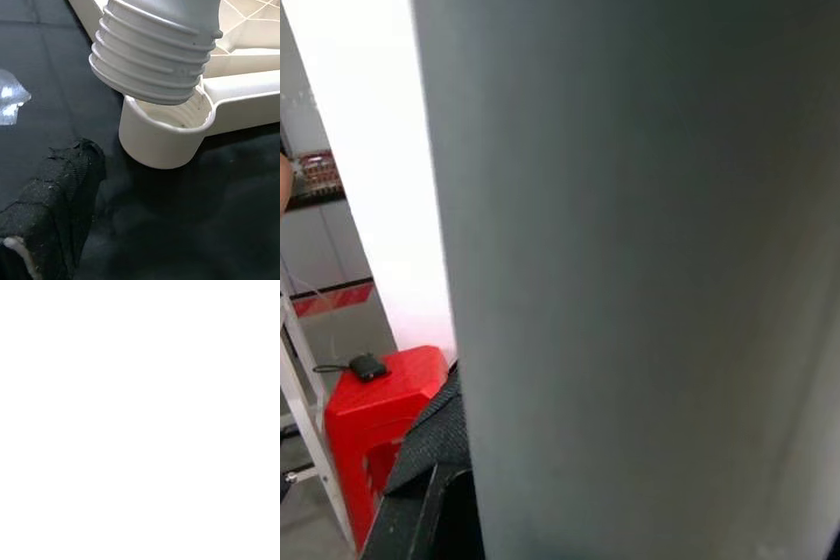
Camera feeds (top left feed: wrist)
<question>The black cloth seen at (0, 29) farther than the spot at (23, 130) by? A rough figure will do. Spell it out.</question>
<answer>Three inches</answer>
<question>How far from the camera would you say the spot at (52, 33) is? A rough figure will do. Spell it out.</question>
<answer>Ten inches</answer>
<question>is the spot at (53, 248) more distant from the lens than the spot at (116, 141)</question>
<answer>No</answer>
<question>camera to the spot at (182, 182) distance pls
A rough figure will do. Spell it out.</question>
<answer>Seven inches</answer>
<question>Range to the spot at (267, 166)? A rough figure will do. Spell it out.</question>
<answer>Eight inches</answer>
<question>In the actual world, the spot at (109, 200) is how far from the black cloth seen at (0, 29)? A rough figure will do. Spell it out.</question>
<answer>Seven inches</answer>
